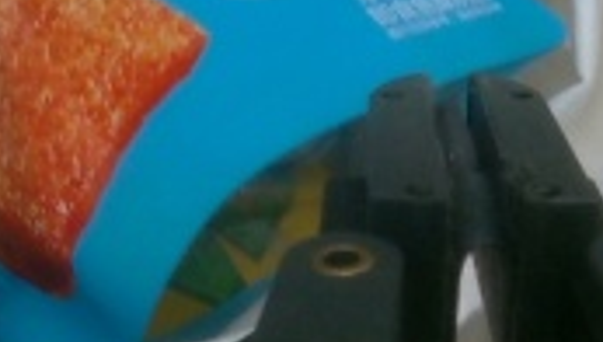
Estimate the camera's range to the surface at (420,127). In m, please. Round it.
Approx. 0.09 m
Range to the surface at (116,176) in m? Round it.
Approx. 0.16 m
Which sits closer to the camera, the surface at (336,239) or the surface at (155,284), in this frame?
The surface at (336,239)
